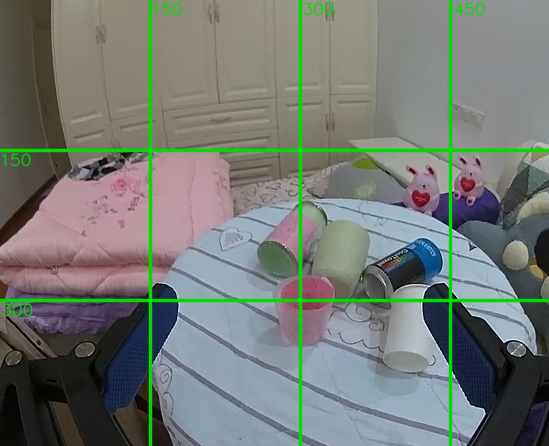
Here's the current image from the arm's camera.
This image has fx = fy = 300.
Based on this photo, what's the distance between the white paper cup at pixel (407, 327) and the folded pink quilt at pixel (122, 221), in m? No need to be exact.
approx. 0.9 m

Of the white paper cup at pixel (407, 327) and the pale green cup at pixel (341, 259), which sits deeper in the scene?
the pale green cup

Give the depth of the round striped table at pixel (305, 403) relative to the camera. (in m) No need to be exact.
approx. 0.3 m

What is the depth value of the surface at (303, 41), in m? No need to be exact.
approx. 1.8 m

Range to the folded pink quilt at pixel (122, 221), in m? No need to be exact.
approx. 0.9 m

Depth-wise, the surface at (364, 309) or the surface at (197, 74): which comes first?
the surface at (364, 309)

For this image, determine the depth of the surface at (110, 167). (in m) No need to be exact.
approx. 1.3 m

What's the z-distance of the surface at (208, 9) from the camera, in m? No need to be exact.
approx. 1.5 m

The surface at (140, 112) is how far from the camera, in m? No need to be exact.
approx. 1.8 m

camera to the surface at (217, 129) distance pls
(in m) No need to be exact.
approx. 2.0 m

